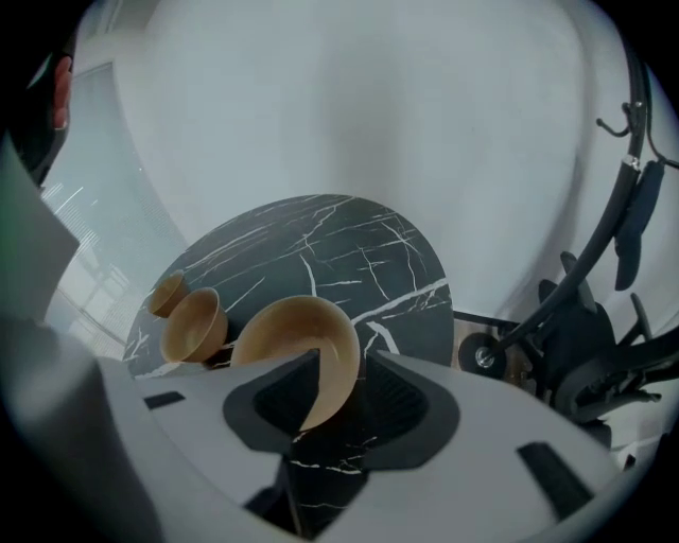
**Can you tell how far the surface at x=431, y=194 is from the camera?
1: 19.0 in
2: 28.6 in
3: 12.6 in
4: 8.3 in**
1

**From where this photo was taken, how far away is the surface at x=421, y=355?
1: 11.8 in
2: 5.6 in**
2

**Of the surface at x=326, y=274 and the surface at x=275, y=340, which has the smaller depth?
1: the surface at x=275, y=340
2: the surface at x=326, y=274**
1

